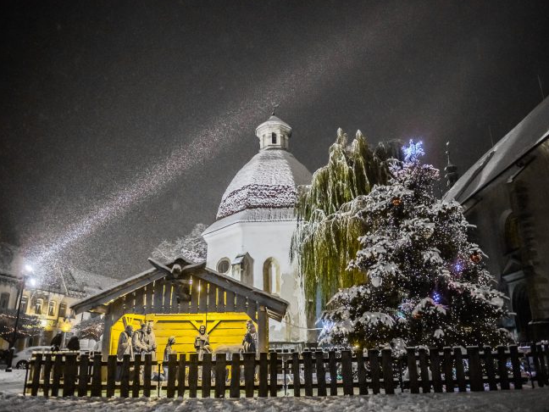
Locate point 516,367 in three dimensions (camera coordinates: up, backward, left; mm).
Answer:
(-3529, -9399, -5288)

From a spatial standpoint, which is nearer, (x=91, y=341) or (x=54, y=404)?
(x=54, y=404)

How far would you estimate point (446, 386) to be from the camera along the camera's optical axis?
9.25 m

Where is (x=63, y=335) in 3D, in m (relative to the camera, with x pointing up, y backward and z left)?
(-10.50, -34.78, 17.18)

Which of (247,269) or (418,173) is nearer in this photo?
(418,173)

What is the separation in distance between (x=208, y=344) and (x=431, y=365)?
668 cm

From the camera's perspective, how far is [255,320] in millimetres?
11976

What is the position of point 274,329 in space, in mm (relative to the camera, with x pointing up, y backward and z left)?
(-6546, -22770, -21)

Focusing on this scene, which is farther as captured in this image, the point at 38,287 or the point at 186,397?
the point at 38,287

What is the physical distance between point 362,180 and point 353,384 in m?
9.04

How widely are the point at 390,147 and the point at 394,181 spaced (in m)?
5.34

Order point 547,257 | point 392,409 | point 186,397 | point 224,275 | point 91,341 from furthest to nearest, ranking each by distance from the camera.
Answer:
point 91,341
point 547,257
point 224,275
point 186,397
point 392,409

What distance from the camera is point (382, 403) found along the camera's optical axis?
26.5 ft

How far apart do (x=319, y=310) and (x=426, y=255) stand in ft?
38.1

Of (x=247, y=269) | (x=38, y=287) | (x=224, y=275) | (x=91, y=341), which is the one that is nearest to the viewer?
(x=224, y=275)

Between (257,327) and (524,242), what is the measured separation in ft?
43.3

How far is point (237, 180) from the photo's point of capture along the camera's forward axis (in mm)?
28329

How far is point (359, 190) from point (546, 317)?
9104 millimetres

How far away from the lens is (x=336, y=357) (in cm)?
953

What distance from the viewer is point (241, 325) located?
15094 mm

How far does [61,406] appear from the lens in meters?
7.98

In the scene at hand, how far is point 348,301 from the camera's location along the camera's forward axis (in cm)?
1182

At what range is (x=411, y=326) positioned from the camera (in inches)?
442
